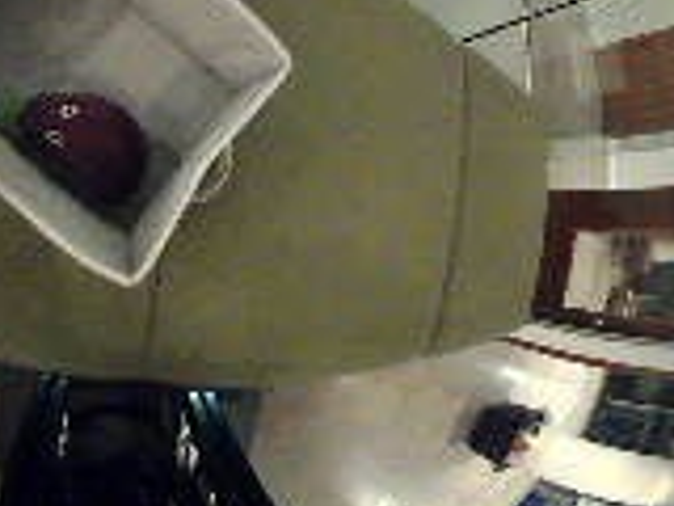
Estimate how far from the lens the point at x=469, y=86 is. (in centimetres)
66.2 cm.
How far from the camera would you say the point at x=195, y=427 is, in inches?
17.8 in.
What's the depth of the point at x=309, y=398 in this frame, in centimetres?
119.4 cm.
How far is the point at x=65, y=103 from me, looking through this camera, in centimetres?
19.0 cm.
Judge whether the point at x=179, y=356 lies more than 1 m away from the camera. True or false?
False.
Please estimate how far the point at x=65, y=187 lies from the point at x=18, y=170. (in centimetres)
7.4 cm.
